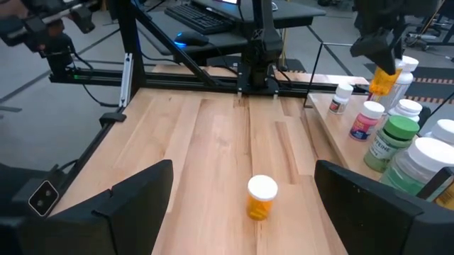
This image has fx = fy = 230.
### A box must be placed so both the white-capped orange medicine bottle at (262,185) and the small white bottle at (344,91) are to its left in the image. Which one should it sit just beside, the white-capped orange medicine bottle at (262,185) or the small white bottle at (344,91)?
the small white bottle

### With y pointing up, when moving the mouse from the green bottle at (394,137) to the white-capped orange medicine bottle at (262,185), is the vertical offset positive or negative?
negative

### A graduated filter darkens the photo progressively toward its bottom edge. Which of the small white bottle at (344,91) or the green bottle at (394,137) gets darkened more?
the green bottle

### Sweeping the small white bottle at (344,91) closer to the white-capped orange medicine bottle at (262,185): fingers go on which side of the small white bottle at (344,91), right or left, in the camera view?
right

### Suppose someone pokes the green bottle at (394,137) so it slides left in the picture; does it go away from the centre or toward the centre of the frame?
toward the centre

